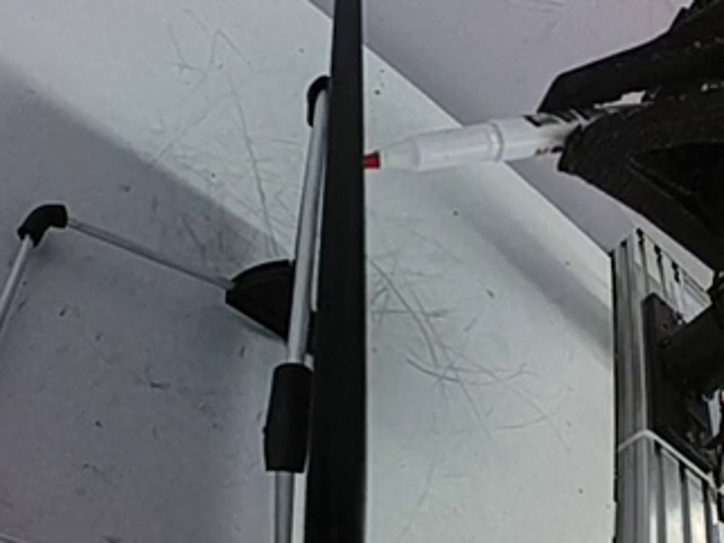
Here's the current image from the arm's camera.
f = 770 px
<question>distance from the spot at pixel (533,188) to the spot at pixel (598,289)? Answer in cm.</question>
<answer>Best guess: 13.3 cm.</answer>
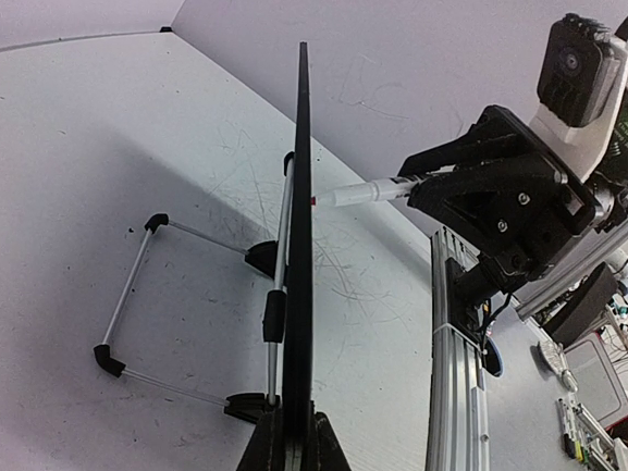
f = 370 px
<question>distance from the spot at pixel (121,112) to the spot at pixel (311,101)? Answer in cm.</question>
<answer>Best guess: 40.5 cm.</answer>
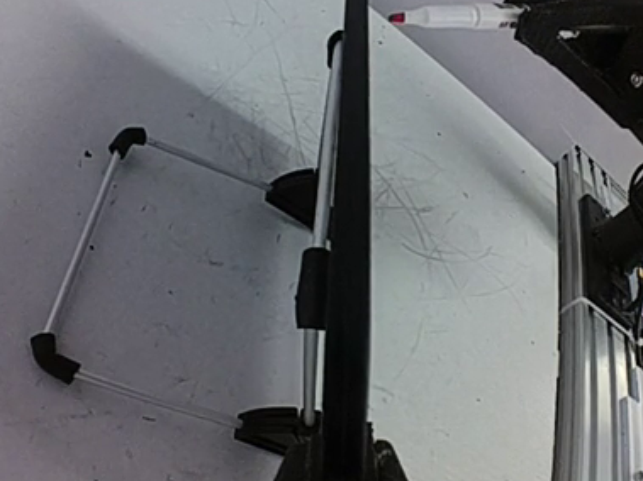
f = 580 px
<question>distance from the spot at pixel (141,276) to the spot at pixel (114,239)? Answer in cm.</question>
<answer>Best guess: 2.5 cm.</answer>
